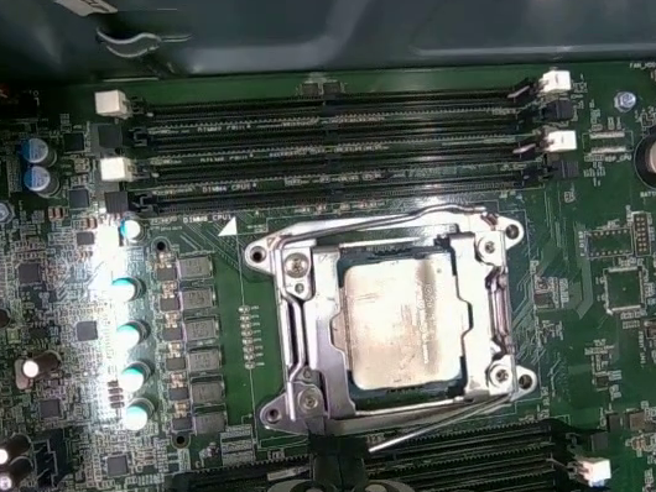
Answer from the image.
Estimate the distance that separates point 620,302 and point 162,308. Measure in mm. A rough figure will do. 173 mm
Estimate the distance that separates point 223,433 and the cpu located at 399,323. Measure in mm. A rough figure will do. 72 mm
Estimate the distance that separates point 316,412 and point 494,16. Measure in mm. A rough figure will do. 139 mm
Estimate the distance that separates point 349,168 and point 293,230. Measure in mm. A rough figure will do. 30 mm
